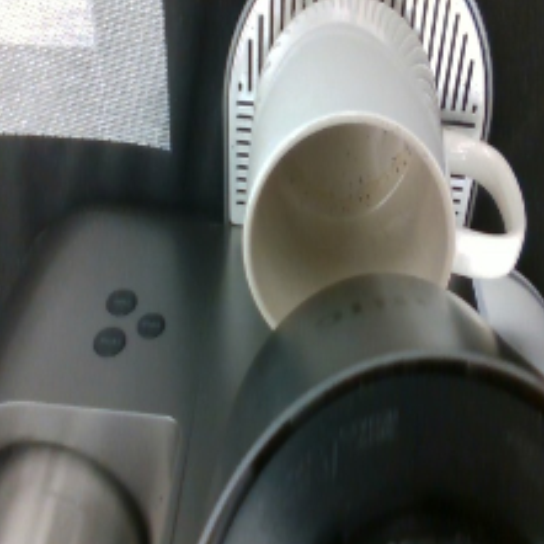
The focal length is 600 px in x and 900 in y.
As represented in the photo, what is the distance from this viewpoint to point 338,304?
0.570 feet

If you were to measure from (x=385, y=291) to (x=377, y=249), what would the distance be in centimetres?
16.6

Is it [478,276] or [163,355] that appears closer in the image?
[478,276]

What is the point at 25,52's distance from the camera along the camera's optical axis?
372mm

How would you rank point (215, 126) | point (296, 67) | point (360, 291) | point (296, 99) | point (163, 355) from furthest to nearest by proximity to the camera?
1. point (215, 126)
2. point (163, 355)
3. point (296, 67)
4. point (296, 99)
5. point (360, 291)

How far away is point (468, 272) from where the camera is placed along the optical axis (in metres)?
0.281

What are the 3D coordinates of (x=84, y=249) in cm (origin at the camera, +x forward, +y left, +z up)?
(36.6, 11.2, 0.9)

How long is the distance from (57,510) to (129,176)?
6.16 inches

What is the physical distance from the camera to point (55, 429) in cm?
30.0

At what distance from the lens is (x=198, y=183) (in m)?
0.392

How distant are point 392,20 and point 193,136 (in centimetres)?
13.6

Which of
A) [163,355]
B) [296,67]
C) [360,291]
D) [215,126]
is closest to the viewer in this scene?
[360,291]

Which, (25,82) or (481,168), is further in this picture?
(25,82)

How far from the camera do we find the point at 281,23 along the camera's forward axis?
32.3 cm

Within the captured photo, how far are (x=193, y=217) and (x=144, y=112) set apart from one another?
0.053m

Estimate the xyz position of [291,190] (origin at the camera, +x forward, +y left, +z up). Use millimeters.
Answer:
(351, -11, 32)

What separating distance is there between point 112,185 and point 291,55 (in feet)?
0.507

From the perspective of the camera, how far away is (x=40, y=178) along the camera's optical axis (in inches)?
15.93

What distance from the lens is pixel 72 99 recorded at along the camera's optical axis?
381 millimetres

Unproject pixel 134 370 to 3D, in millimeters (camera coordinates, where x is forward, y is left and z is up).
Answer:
(308, 70, -33)

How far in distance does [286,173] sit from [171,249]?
0.256 ft

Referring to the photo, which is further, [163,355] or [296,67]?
[163,355]

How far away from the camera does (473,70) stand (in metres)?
0.326
